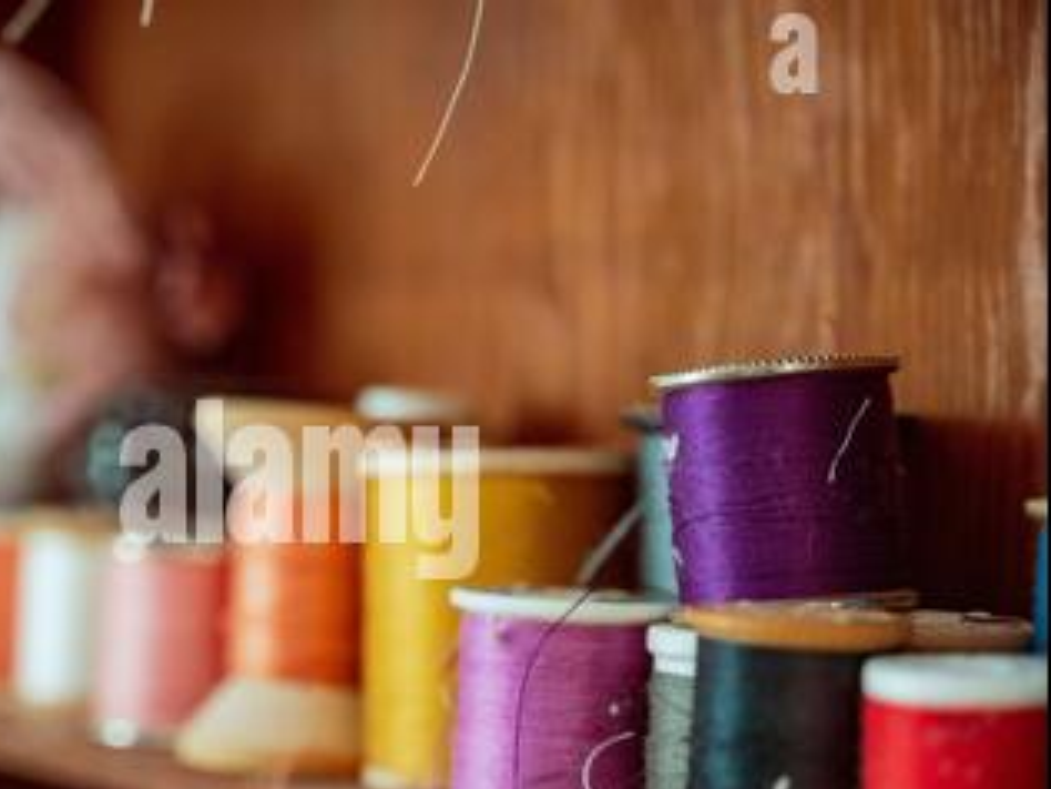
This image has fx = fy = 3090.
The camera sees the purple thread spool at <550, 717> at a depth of 42.1 cm.
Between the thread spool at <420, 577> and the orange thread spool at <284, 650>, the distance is 3.7 cm.
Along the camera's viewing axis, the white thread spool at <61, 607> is 53.3 cm out.
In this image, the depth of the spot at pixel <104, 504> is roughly 53.9 cm.
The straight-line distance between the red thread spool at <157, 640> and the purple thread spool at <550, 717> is 10.3 cm.
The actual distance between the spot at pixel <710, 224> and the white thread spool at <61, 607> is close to 13.3 cm.
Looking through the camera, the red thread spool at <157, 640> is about 50.7 cm away.
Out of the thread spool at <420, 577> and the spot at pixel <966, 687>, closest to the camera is the spot at pixel <966, 687>.
